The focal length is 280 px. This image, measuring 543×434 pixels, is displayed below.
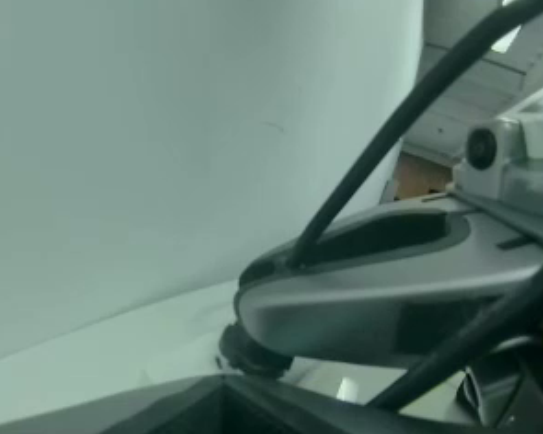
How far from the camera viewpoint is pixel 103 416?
57 millimetres

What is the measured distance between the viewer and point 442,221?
0.105m

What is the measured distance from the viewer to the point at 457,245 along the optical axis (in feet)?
0.262

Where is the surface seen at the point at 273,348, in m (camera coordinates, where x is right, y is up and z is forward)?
(0.001, -0.040, 0.079)

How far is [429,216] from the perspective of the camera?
108 millimetres

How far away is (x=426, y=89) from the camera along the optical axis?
85mm

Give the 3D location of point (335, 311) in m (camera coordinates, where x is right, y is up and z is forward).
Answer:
(0.017, -0.024, 0.071)

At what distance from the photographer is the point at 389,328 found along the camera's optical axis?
6.7 centimetres

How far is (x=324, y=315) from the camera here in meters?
0.072

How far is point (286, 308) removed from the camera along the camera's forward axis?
0.075 metres

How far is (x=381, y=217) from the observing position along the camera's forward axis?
0.117m

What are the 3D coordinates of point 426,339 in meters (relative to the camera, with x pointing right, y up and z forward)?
(0.040, -0.030, 0.064)
